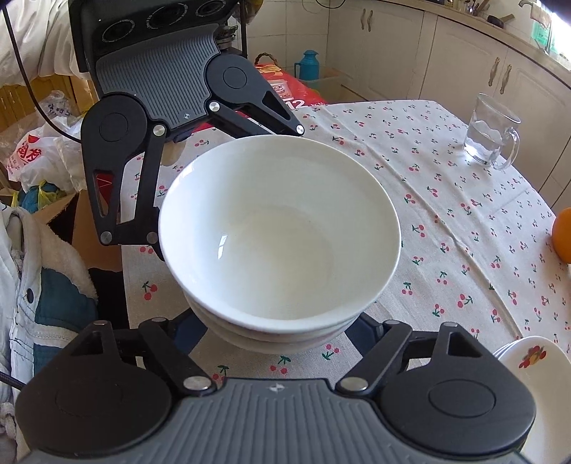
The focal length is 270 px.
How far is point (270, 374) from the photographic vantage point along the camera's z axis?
158mm

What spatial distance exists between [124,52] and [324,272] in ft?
0.559

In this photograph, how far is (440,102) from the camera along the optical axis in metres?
0.941

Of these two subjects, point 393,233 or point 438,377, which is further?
point 393,233

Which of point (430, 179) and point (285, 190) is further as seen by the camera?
point (430, 179)

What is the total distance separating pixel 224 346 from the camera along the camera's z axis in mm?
168

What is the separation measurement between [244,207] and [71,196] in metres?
0.685

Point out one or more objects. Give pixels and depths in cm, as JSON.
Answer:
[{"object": "red box", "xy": [293, 93], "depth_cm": 45.9}]

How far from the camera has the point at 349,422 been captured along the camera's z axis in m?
0.043

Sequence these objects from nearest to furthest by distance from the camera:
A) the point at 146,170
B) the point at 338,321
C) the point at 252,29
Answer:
the point at 338,321
the point at 146,170
the point at 252,29

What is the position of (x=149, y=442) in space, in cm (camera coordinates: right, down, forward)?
(-2.4, 3.7, 3.5)

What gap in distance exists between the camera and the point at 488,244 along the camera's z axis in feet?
0.720

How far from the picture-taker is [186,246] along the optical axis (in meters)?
0.108

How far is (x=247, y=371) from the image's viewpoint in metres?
0.158

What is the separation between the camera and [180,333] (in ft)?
0.316

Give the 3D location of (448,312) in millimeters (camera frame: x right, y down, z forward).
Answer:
(140, 55, 180)

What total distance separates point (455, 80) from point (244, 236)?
4.146 feet

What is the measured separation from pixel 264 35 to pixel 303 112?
4.725 ft
